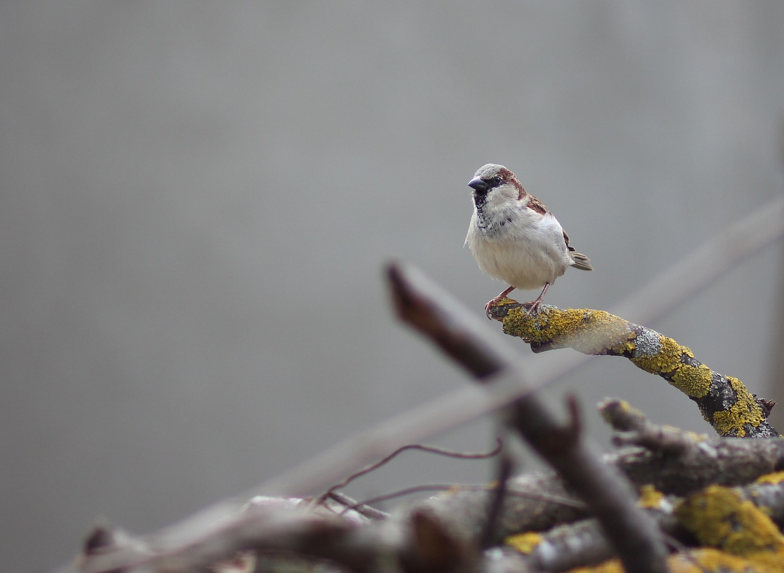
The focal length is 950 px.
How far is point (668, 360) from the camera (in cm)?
67.7
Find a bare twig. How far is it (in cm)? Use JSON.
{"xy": [406, 448], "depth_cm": 48.4}
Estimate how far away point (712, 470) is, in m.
0.493
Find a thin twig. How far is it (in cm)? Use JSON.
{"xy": [470, 488], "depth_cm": 47.2}
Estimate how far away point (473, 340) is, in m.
0.362
